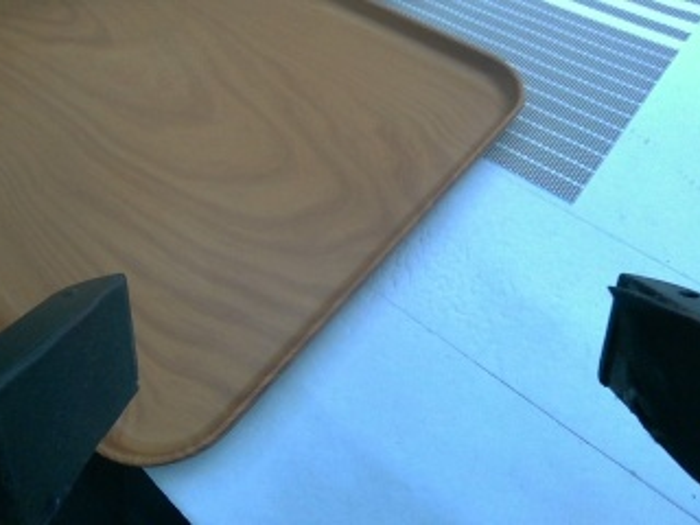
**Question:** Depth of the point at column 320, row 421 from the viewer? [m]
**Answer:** 0.172 m

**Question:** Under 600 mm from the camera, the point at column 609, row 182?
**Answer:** yes

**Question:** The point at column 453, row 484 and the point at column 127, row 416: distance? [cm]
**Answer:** 11.7 cm

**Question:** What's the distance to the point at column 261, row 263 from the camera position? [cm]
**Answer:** 20.2 cm

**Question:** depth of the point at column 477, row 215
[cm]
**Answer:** 22.4 cm

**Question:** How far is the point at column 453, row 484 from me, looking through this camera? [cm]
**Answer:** 16.4 cm

